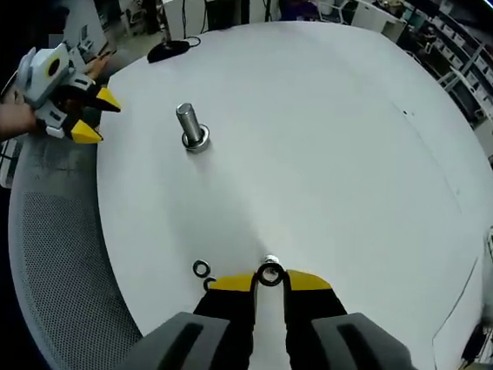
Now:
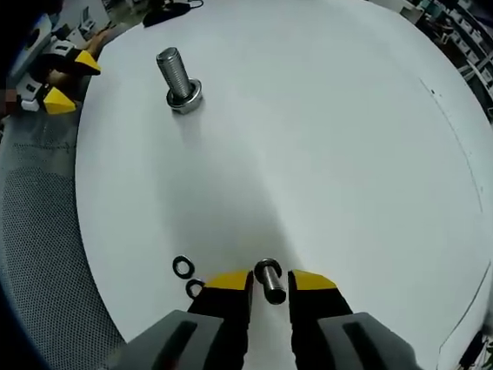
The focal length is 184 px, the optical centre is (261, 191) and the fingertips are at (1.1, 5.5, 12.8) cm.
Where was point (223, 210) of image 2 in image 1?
[231, 227]
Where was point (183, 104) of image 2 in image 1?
[196, 146]
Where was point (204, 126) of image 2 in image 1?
[213, 164]
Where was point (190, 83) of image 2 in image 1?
[200, 128]
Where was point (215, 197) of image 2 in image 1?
[224, 217]
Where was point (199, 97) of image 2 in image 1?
[207, 140]
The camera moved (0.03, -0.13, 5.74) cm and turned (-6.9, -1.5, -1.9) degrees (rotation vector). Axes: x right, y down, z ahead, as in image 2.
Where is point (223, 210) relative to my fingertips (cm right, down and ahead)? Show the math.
Match in image 1: (231, 227)
Lens distortion: too large to triangulate
Depth ≈ 14.1 cm
Right of the camera = (x - centre x) · depth / focal length = (223 - 261) · 14.1 / 184 = -2.9 cm
Down from the camera = (y - centre y) · depth / focal length = (210 - 191) · 14.1 / 184 = 1.5 cm
From the fingertips = (right, down, depth) - fingertips = (-2.9, 1.5, 14.1) - (1.1, 5.5, 12.8) = (-4.0, -4.0, 1.3) cm
Between the fingers? no
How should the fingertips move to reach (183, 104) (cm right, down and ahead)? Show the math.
Match in image 1: (196, 146)
Lens distortion: too large to triangulate
Depth ≈ 14.5 cm
Right of the camera ≈ -7.2 cm
Down from the camera ≈ -8.0 cm
From the fingertips = (right, down, depth) - fingertips = (-7.2, -8.0, 14.5) - (1.1, 5.5, 12.8) = (-8.3, -13.5, 1.7) cm
Between the fingers? no
